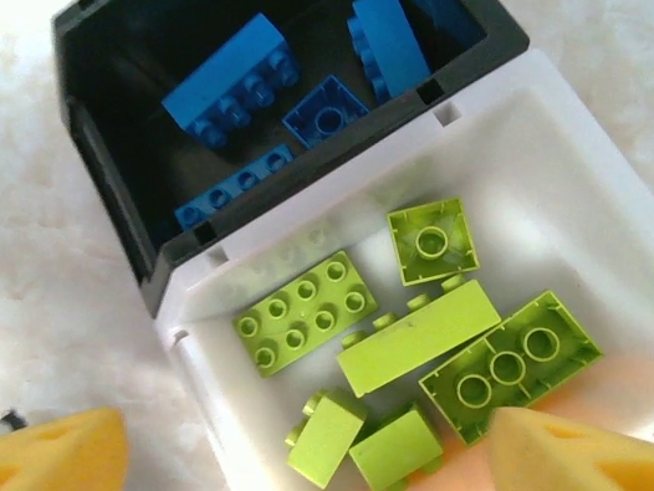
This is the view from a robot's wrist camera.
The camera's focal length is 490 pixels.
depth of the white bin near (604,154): 149 millimetres
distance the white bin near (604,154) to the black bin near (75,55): 208 millimetres
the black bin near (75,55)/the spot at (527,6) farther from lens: The spot at (527,6)
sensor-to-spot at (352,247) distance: 237 millimetres
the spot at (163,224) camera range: 230 millimetres
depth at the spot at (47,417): 255 millimetres
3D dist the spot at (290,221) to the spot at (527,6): 170 millimetres
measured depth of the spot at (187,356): 199 millimetres
